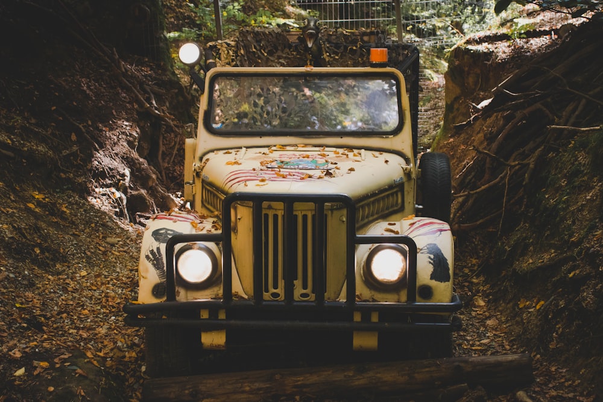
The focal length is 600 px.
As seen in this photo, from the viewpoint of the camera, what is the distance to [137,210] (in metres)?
7.87

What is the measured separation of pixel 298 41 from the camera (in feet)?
19.4

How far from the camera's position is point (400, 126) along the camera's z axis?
16.2 ft

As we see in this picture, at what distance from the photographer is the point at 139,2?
959 centimetres

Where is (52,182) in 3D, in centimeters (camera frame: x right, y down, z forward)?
(-284, -21, 680)

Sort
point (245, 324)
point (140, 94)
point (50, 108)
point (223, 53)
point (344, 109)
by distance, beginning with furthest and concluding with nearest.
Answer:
point (140, 94) → point (50, 108) → point (223, 53) → point (344, 109) → point (245, 324)

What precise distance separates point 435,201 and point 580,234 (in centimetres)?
114

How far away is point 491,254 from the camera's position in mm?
5891

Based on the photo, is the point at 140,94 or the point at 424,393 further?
the point at 140,94

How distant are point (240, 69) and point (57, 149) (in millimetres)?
3199

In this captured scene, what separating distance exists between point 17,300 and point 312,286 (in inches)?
99.5

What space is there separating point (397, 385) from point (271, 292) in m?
1.00

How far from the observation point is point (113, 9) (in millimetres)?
9461

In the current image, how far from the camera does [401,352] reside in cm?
398

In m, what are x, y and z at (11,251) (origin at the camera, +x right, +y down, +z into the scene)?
(-2.51, 0.43, 5.16)

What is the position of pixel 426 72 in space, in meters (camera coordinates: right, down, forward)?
(2.84, -2.94, 13.57)

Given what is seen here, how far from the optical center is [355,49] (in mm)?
6027

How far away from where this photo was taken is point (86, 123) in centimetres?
788

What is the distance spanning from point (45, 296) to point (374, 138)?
2981 mm

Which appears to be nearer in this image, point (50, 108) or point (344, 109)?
point (344, 109)

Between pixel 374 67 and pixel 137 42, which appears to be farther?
pixel 137 42

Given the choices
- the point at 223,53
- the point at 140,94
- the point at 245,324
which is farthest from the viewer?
the point at 140,94

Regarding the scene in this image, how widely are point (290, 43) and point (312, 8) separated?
24.5 feet
